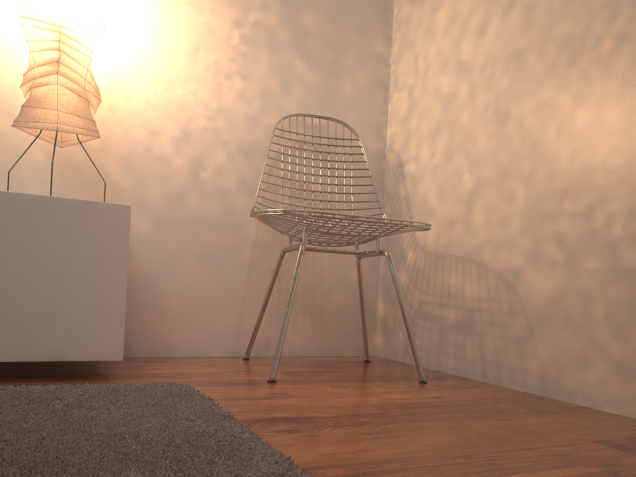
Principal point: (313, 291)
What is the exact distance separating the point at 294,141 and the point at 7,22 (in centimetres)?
97

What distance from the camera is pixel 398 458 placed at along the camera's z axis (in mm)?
847

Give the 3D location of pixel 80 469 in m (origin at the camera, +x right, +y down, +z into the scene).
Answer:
(-0.28, 0.21, 0.66)

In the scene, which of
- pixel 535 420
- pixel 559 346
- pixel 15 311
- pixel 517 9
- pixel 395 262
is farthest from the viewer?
pixel 395 262

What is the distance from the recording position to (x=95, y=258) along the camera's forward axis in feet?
4.38

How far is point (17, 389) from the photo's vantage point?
112cm

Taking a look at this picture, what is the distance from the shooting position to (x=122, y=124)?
5.85ft

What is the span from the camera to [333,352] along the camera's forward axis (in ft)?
7.05

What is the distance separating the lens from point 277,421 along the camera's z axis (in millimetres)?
1043

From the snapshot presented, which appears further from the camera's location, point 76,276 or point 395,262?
point 395,262

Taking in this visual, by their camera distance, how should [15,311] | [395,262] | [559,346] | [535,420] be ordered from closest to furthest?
[535,420]
[15,311]
[559,346]
[395,262]

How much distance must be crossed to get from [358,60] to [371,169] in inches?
16.8

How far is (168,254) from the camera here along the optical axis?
1.86 meters

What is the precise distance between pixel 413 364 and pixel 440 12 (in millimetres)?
1266

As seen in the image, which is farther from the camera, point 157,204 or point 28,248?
point 157,204

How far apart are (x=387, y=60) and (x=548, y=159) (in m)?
0.98

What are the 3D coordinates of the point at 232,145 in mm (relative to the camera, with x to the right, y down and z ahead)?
(-289, -519, 1946)

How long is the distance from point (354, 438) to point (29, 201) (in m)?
0.92

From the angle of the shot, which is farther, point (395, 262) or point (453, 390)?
point (395, 262)

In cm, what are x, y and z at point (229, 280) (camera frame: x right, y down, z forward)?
(-30, -4, 195)

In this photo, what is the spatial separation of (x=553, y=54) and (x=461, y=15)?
0.48 meters

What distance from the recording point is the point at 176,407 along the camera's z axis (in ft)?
3.37

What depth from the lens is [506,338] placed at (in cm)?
161
